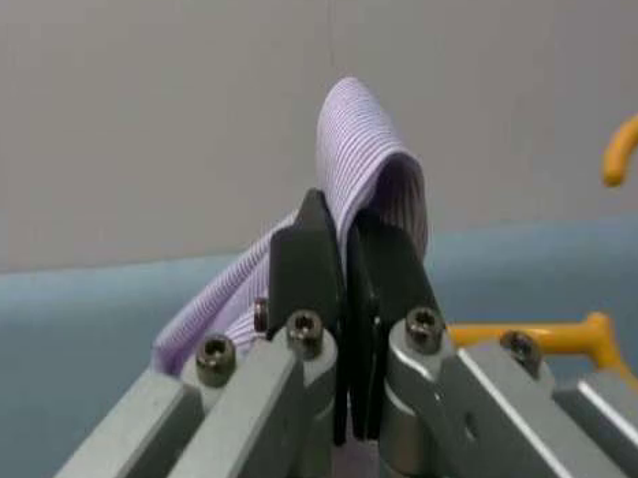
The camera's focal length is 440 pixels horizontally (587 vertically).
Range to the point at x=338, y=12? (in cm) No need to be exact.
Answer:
71 cm or so.
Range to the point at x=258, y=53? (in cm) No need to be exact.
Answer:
71 cm or so.
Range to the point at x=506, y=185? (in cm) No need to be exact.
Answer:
76 cm or so.
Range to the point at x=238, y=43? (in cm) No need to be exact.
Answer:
71 cm or so.
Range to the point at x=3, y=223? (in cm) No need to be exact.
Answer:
72 cm or so.
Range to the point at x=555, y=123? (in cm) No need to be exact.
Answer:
75 cm or so.
